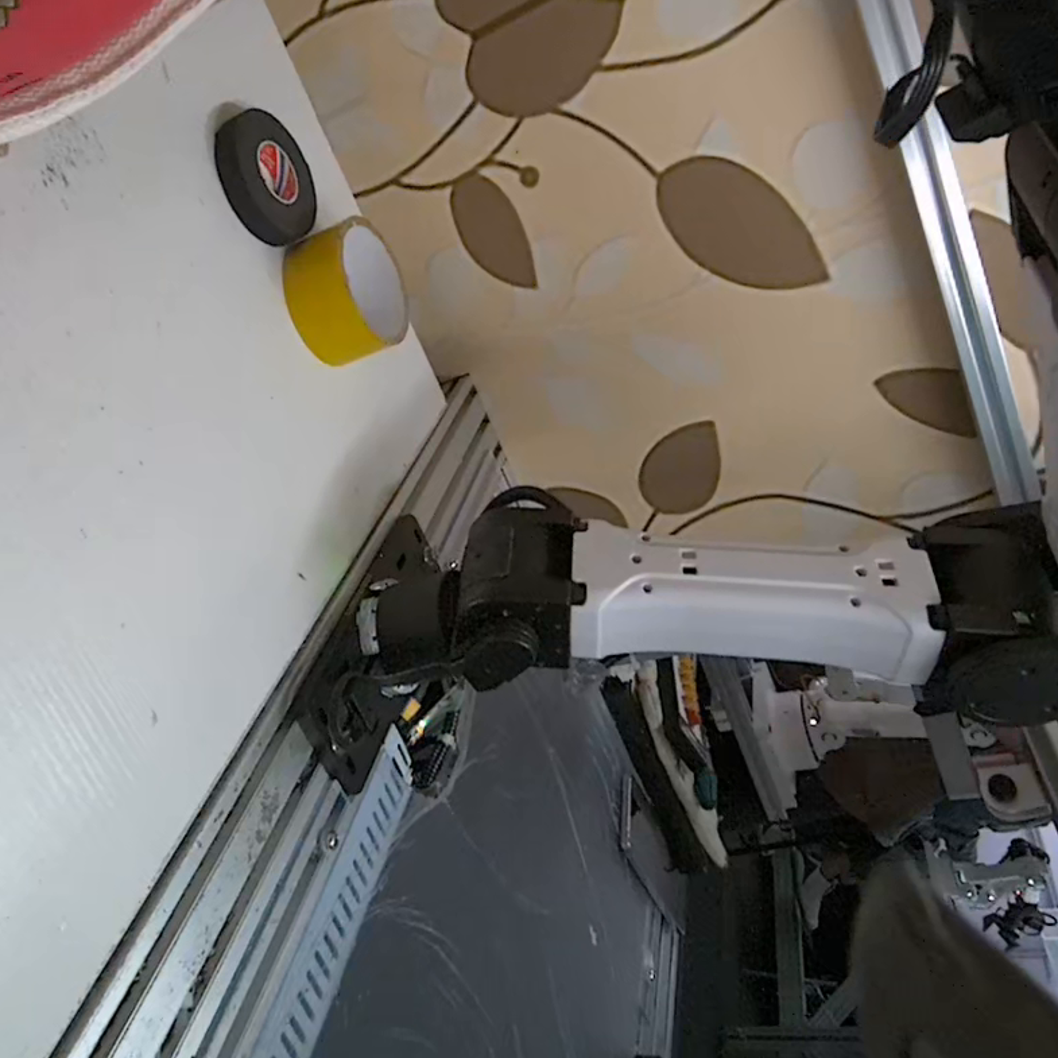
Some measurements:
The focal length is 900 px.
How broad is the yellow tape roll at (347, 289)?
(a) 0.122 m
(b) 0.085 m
b

